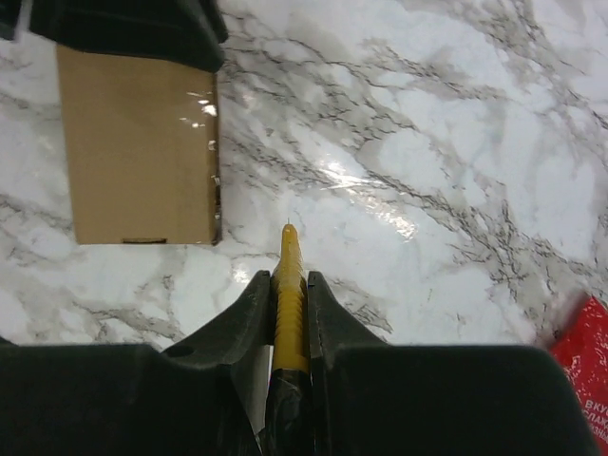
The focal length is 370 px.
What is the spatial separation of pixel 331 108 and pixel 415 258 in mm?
150

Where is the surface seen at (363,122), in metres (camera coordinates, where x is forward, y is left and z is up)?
(0.305, -0.047, 0.088)

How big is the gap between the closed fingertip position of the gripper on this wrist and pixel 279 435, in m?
0.072

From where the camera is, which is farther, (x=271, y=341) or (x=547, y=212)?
(x=547, y=212)

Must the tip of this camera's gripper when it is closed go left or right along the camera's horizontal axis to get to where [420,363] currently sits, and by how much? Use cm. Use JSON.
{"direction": "right", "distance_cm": 1.6}

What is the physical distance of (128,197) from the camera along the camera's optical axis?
24.8 cm

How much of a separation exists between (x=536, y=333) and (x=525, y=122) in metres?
0.202

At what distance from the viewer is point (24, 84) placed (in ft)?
0.903

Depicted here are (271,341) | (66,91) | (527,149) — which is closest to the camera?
(271,341)

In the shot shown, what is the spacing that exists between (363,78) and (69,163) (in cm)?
22.2

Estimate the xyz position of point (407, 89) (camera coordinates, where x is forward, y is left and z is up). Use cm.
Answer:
(30.4, -8.2, 11.5)

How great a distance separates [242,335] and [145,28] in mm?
159

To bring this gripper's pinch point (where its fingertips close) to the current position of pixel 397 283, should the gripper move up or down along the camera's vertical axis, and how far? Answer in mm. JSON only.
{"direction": "down", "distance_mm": 29}

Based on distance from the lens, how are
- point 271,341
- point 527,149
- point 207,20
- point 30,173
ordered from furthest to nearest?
point 527,149 → point 30,173 → point 207,20 → point 271,341

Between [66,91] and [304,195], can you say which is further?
[304,195]

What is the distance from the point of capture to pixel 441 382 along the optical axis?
0.032 meters

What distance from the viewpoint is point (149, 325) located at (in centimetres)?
32.1

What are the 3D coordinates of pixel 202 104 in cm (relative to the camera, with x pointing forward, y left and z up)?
(24.1, 6.7, 8.1)

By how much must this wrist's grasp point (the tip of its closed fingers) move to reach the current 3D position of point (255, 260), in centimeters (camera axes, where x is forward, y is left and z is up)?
(17.0, 3.8, -0.7)

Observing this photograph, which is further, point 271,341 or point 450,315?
point 450,315

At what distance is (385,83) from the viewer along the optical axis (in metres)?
0.301

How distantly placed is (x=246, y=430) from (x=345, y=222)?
0.255 metres

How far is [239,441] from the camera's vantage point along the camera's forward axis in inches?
2.82

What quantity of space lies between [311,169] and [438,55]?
13.9 cm

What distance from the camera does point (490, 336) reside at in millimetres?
357

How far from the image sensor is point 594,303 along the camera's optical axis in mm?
337

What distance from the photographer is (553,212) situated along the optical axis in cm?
33.8
